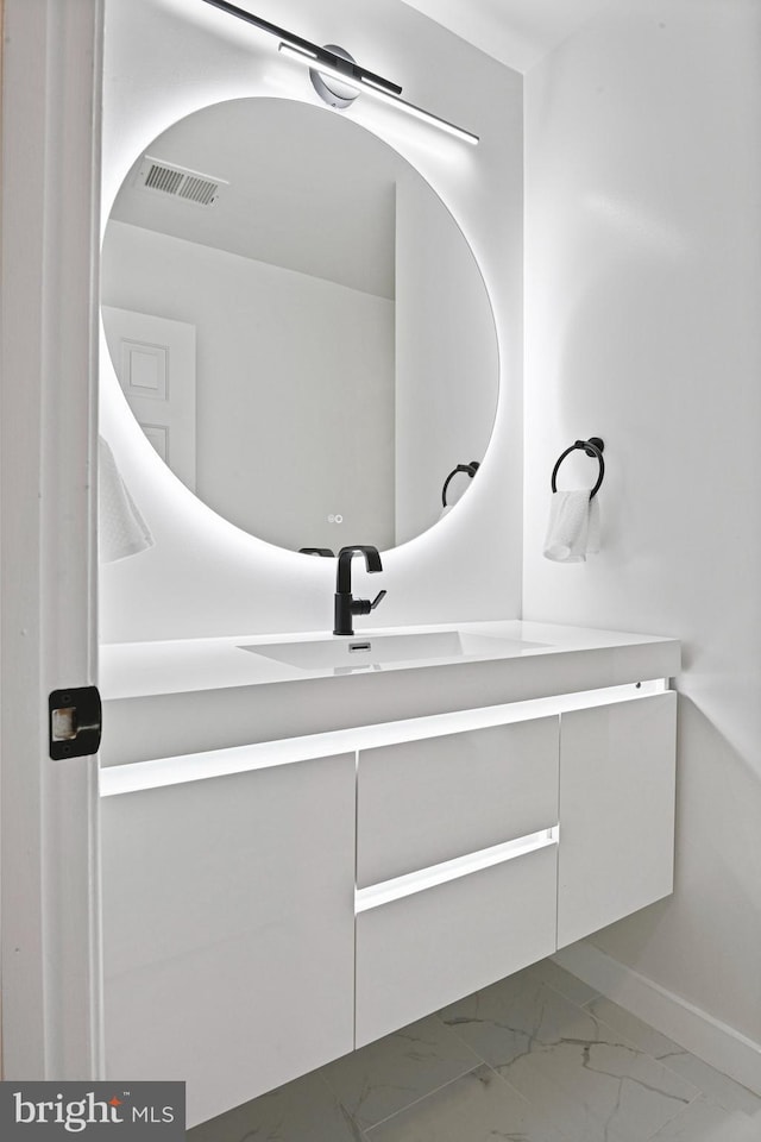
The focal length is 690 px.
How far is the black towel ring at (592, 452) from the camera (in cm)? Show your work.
Opposite edges: (590, 438), (590, 501)
Real span ≈ 16.1 cm
Span in pixels = 501 - 438 = 63 px
Depth = focal length * real span / span in pixels = 690 * 16.1 / 63 = 176.3 cm
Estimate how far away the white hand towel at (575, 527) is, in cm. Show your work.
Opposite edges: (570, 491), (570, 563)
Real span ≈ 18.1 cm
Span in pixels = 563 - 491 = 72 px
Depth = focal length * real span / span in pixels = 690 * 18.1 / 72 = 173.5 cm
